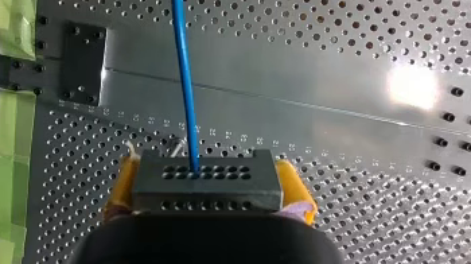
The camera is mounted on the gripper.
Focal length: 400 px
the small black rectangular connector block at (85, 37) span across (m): 0.054
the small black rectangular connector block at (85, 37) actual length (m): 0.096
